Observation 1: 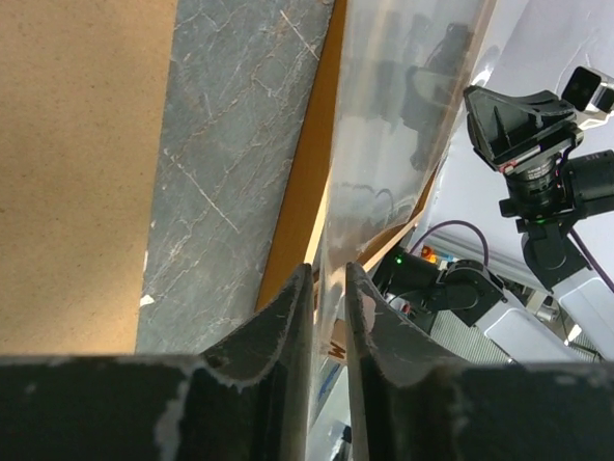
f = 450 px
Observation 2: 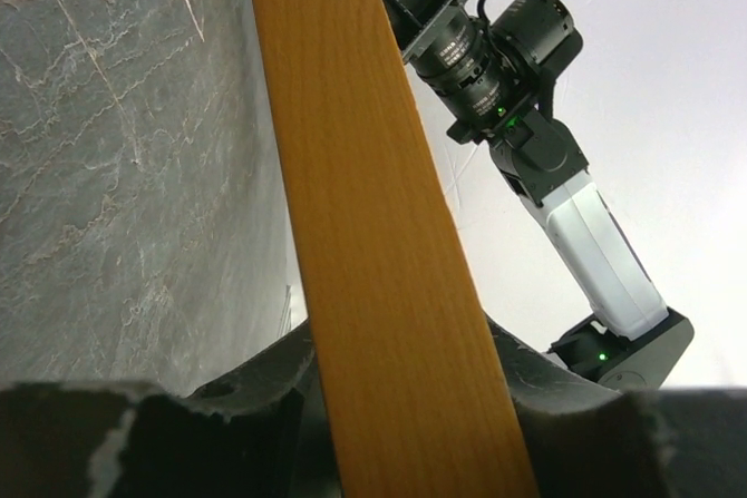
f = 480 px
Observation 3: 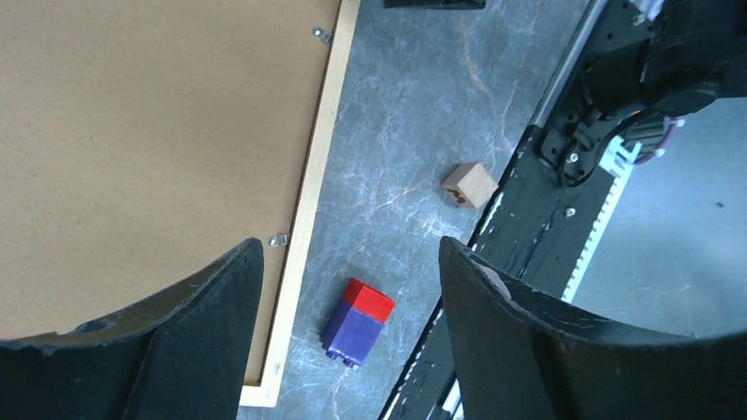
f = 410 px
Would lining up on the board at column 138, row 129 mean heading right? No.
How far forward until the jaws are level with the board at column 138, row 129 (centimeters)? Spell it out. Fifteen centimetres.
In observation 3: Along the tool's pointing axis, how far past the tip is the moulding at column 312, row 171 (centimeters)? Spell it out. Fourteen centimetres.
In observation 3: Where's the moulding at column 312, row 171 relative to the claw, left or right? Left.
